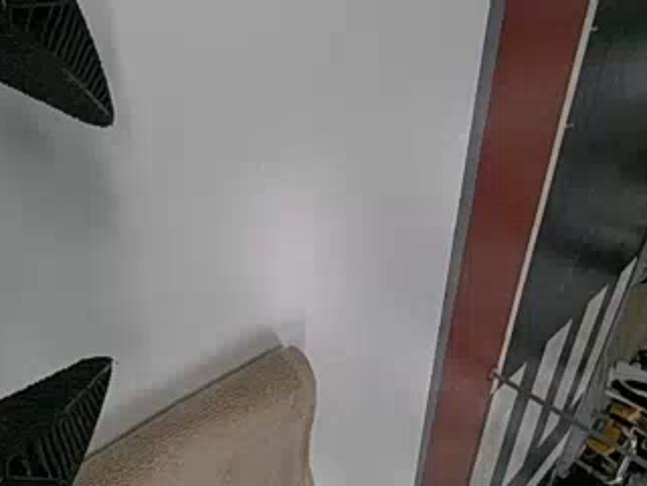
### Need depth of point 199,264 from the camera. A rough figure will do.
249 mm.

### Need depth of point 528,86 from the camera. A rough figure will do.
2192 mm.

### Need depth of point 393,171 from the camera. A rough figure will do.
340 mm.

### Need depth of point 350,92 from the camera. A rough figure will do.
282 mm.

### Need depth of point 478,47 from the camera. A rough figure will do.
357 mm.

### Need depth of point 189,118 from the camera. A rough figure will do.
214 mm.

